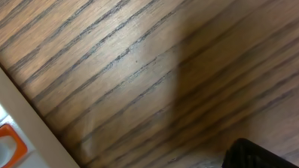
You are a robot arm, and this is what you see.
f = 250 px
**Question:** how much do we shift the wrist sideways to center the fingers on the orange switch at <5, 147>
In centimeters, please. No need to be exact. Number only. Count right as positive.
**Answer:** -5

